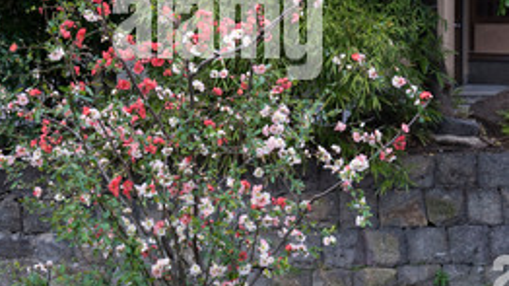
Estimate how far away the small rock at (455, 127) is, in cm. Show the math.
Edges: (437, 125), (481, 129)
Real span: about 31.9 cm
Span in the image = sqrt((481 - 437)^2 + (129 - 125)^2) = 44 px
Focal length: about 900 px
Distance = focal length * real span / span in the image = 900 * 31.9 / 44 = 652.5 cm
